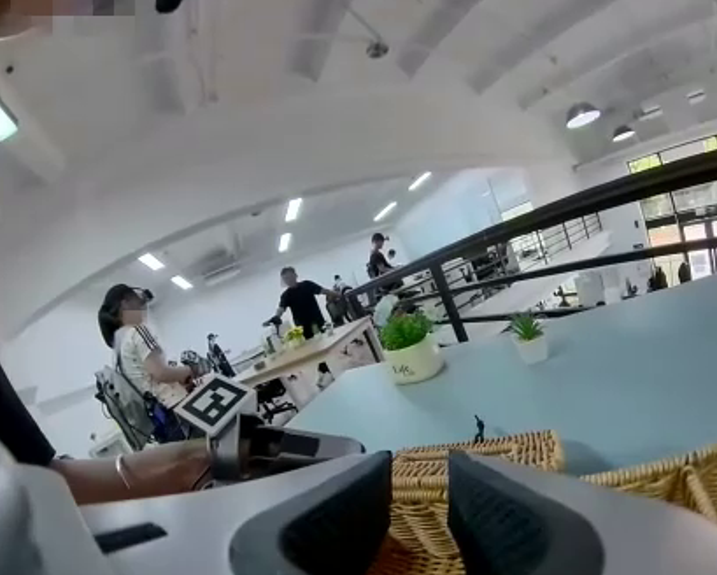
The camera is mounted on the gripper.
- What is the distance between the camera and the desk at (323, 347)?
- approx. 1.62 m
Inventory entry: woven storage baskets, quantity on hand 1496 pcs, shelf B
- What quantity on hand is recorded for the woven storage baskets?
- 1496 pcs
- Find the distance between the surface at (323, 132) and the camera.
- approx. 2.84 m
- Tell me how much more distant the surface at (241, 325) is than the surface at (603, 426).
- approx. 5.44 m
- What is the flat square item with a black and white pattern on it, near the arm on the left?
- A printed square marker
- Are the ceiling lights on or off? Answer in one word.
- On
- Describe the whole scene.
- The view is tilted and shows a bright, white-walled indoor workspace with people standing around tables. In front, dark gripper fingers are over woven baskets on a light blue surface, with two small potted plants nearby. A black railing runs across the right side, with more of the room and large windows beyond it.
